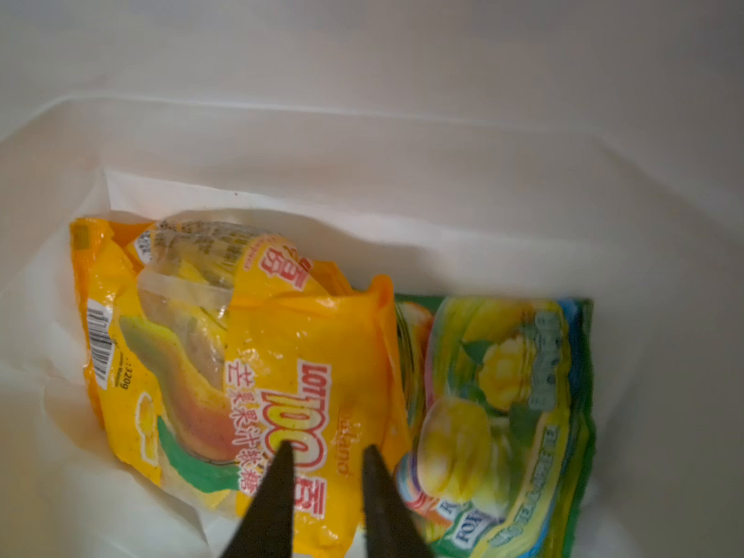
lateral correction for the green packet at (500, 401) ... 68 mm right
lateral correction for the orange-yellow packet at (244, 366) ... 41 mm left
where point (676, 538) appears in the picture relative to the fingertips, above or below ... below
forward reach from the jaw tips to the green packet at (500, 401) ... 34 mm
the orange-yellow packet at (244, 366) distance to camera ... 134 mm
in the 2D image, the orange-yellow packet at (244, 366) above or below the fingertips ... above
